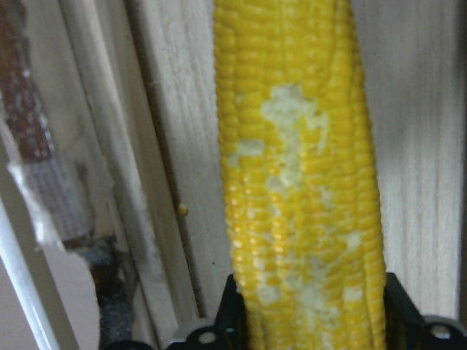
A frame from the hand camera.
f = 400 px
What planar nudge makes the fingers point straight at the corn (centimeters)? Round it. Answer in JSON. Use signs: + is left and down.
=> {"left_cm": 1, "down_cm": -6}
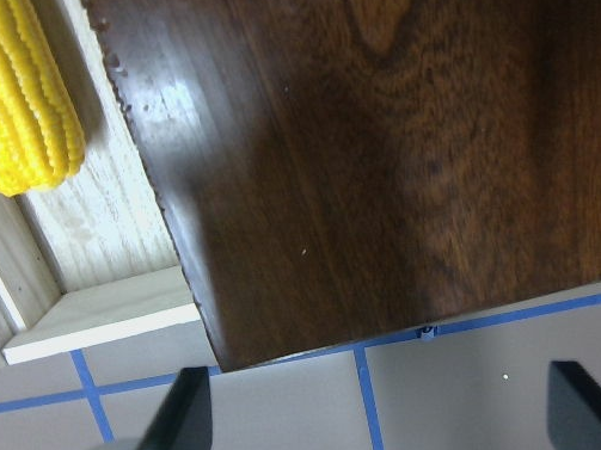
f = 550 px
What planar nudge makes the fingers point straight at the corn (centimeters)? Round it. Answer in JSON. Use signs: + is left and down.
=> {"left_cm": 16, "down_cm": -8}
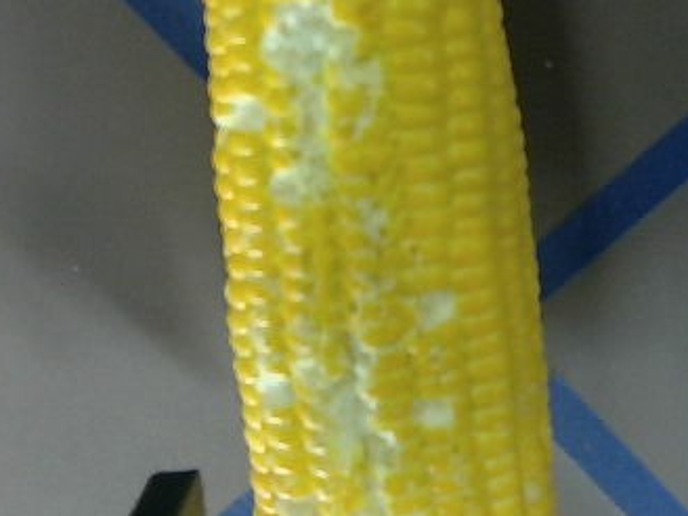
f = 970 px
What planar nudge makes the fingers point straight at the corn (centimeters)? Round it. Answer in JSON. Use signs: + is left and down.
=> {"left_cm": 2, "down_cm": -6}
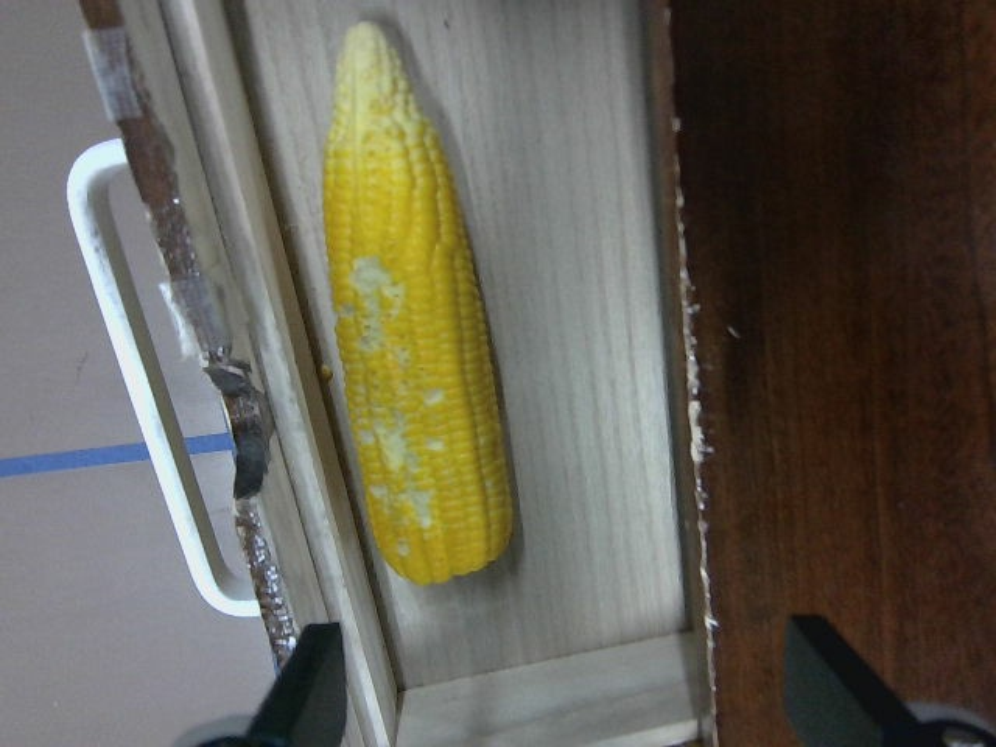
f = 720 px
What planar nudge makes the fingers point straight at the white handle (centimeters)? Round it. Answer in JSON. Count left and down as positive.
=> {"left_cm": 14, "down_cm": -9}
